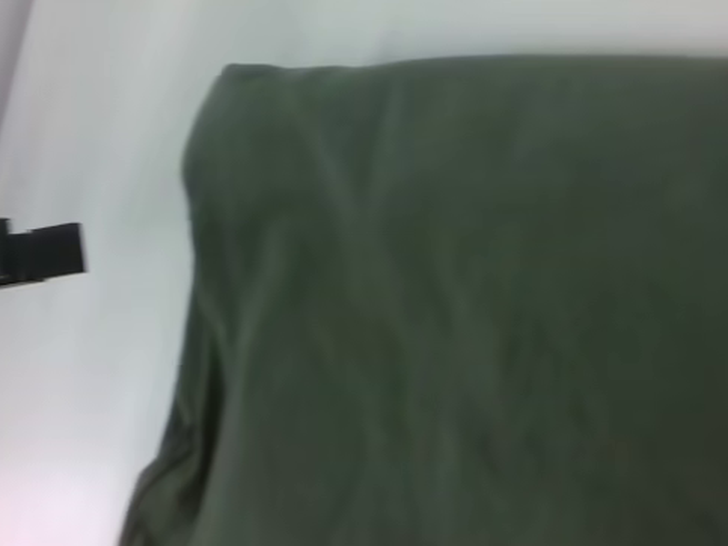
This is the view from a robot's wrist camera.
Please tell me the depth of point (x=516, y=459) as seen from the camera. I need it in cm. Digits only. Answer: 24.4
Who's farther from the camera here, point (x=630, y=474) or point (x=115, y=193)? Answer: point (x=115, y=193)
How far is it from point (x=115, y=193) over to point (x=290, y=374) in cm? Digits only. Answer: 23.0
